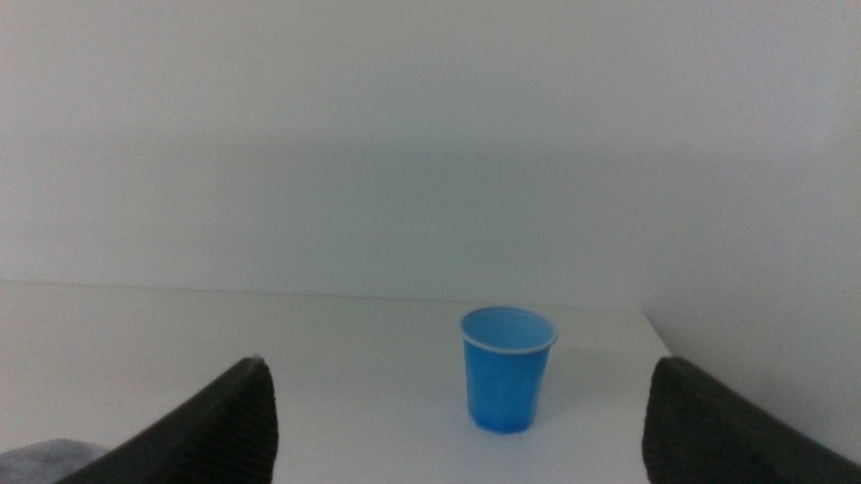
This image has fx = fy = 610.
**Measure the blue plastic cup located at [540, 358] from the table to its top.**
77 mm

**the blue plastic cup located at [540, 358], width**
56 mm

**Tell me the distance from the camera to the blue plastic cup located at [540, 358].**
421 mm

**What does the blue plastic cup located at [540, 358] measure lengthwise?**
89 mm

